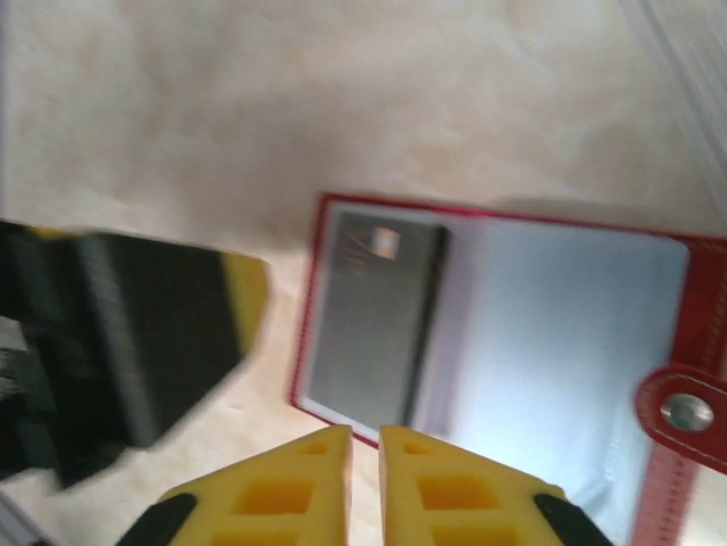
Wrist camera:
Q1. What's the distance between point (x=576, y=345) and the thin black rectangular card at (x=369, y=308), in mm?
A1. Roughly 79 mm

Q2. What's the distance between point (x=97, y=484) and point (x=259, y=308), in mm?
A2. Roughly 315 mm

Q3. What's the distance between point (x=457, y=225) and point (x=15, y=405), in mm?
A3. Roughly 151 mm

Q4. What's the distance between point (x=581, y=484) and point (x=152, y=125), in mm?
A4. Roughly 328 mm

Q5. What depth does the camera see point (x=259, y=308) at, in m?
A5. Roughly 0.147 m

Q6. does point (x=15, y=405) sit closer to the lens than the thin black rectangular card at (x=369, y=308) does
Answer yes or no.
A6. Yes

